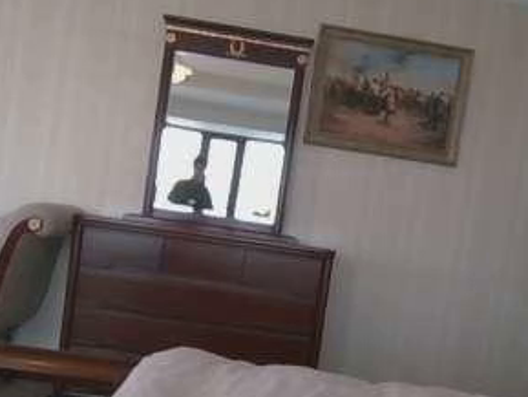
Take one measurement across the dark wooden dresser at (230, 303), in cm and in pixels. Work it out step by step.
Real size ~ 114.8 cm
Edges: (67, 281), (324, 317)
Size in pixels = sqrt((324 - 67)**2 + (317 - 281)**2) = 260 px
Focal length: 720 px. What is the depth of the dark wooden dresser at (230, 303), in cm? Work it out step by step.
Depth = focal length * real size / size in pixels = 720 * 114.8 / 260 = 317.9 cm
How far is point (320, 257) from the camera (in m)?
3.265
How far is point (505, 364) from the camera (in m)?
3.906
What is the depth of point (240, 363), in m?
1.701
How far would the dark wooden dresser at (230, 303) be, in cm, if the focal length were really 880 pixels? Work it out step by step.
Depth = focal length * real size / size in pixels = 880 * 114.8 / 260 = 388.6 cm
